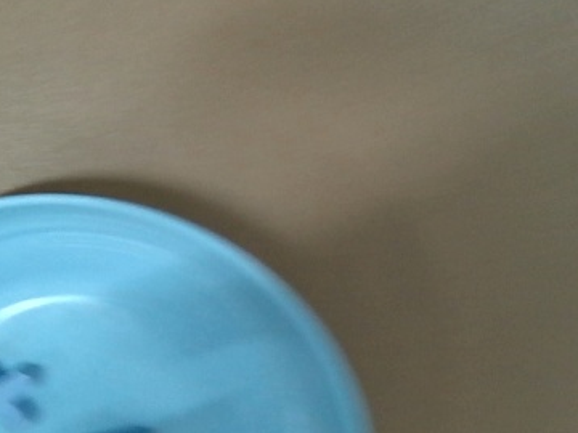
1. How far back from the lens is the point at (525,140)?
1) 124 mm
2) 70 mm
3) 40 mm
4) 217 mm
4
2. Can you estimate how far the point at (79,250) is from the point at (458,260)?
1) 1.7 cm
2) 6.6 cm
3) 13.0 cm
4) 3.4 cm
3
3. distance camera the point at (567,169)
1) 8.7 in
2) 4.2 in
1
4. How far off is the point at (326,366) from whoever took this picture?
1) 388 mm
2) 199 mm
2
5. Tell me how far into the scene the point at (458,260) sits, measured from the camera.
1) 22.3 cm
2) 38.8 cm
1
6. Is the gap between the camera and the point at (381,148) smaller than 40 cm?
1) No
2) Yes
2
